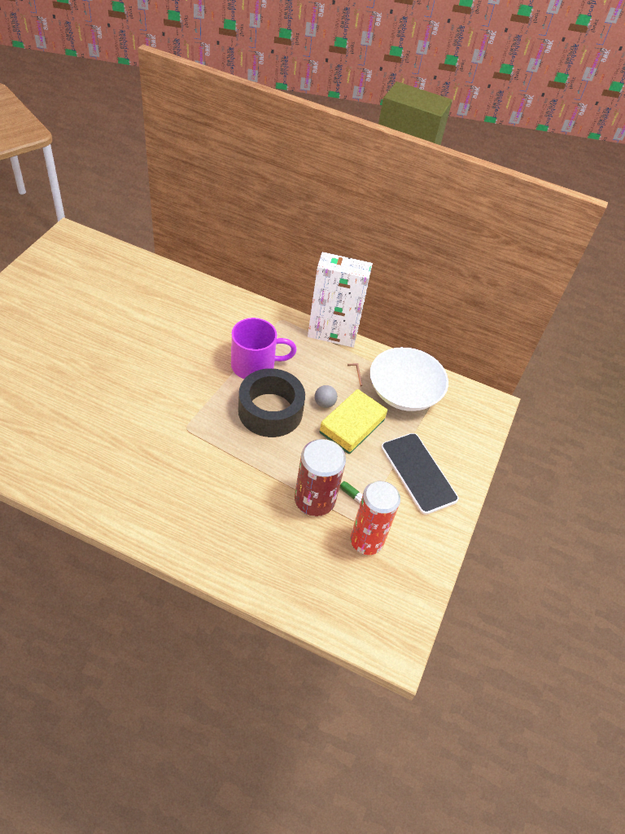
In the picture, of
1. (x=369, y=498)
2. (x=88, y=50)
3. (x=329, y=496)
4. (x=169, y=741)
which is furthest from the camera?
(x=88, y=50)

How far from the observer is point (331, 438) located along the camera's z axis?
122.6 centimetres

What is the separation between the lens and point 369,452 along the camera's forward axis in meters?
1.23

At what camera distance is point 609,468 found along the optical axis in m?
2.46

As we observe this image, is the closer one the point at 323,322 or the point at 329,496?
the point at 329,496

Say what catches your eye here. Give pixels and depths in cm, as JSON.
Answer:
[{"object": "can", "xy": [319, 476], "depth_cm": 104.9}, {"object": "sponge", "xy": [353, 421], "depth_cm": 122.6}]

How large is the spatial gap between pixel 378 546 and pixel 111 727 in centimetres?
109.2

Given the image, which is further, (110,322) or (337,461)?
(110,322)

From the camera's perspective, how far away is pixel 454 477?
1217 millimetres

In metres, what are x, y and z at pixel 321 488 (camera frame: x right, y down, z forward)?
(0.013, 0.104, 1.072)

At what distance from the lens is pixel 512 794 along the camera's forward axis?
1.81m

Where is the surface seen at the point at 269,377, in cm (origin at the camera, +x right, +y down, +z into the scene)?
(-7.3, -6.7, 124.6)

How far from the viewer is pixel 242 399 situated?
3.960ft

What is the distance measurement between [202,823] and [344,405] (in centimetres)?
110.9

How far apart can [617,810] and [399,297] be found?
53.94 inches

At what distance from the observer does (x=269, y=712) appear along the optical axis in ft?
6.12

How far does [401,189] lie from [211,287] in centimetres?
44.8

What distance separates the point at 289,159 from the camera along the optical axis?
1.58 meters
